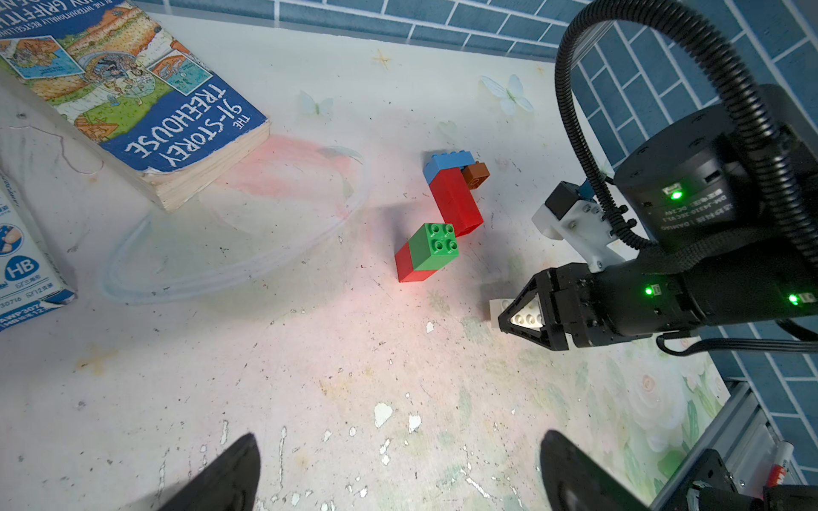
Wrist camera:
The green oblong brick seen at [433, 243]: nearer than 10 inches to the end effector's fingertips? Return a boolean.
true
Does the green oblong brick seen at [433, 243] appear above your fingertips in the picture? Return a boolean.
true
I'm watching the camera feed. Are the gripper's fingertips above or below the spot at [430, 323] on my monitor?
below
